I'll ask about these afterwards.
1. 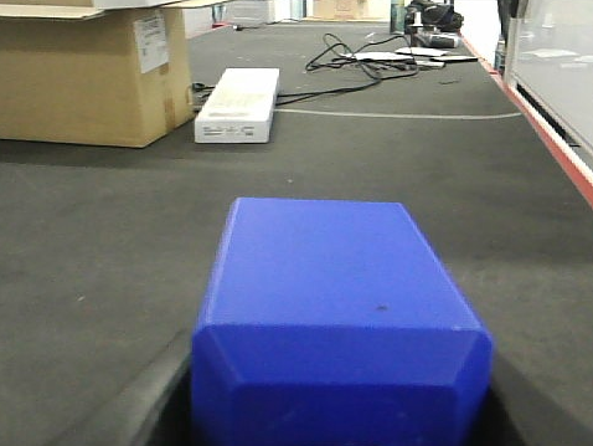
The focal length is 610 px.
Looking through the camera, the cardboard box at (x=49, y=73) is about 44.8 inches away.
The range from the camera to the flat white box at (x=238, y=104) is 50.8 inches.
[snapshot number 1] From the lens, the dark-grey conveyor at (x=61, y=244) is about 30.9 inches away.
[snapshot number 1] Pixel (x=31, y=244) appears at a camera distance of 31.0 inches.
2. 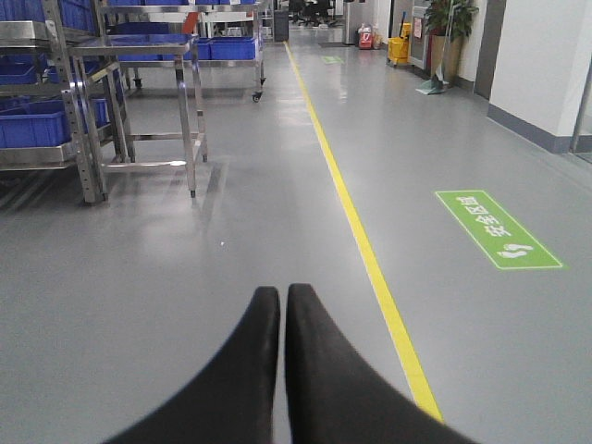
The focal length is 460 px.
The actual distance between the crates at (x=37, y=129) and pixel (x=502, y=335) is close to 80.2 inches.
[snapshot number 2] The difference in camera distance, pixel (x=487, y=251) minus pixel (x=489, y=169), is -33.1 inches.
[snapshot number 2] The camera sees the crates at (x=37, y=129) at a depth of 81.1 inches.
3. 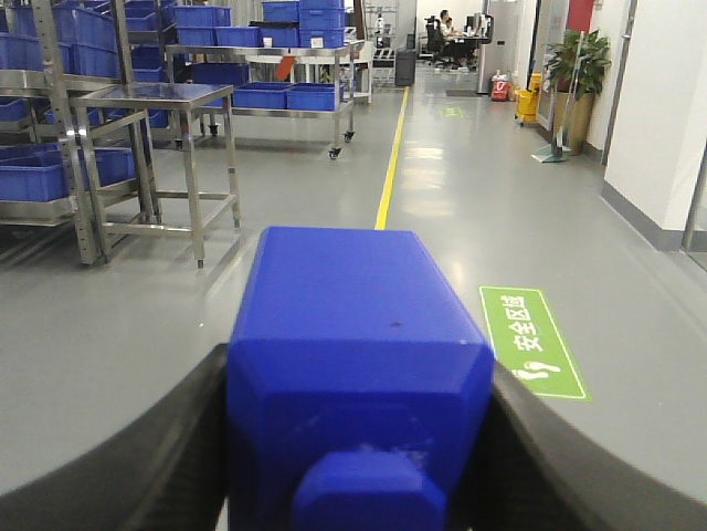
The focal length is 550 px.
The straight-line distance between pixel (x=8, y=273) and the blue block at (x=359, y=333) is 113.7 inches.
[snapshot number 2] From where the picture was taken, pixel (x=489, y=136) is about 130.8 inches away.
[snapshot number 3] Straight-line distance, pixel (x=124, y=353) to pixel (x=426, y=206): 82.8 inches.
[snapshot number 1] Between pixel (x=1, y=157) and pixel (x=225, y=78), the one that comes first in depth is pixel (x=1, y=157).
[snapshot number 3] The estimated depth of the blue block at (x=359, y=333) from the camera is 3.6 inches.
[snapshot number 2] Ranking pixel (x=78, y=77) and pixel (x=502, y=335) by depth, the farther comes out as pixel (x=78, y=77).
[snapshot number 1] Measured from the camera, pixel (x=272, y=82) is 58.9 inches away.
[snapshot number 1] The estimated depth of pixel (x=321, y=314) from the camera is 3.7 inches.
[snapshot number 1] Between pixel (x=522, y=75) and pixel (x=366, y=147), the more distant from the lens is pixel (x=522, y=75).
